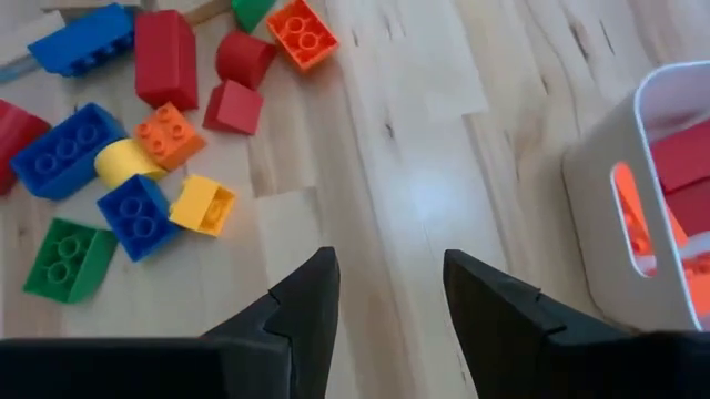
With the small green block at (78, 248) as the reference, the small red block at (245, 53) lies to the right in the picture.
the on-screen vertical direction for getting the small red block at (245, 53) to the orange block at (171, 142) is down
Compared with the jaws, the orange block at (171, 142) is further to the left in the image.
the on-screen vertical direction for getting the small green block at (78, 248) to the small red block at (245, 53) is up
